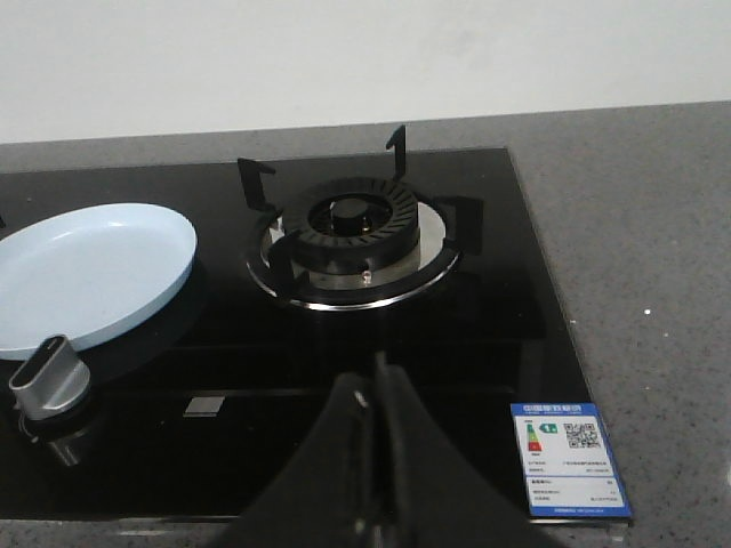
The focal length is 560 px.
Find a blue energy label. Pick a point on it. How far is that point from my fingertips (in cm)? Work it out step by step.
Where the fingertips would meet: at (376, 415), depth ~ 11.7 cm
Blue energy label: at (568, 460), depth ~ 28.8 cm
Ahead = object depth - fingertip depth = 28.8 - 11.7 = 17.1 cm
Right of the fingertips ~ 10.2 cm
Down from the fingertips ~ 6.9 cm
Straight-line distance = sqrt(ahead**2 + right**2 + down**2) = sqrt(17.1**2 + 10.2**2 + 6.9**2) = 21.1 cm
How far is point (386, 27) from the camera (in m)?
0.632
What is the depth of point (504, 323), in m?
0.373
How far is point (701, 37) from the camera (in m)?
0.626
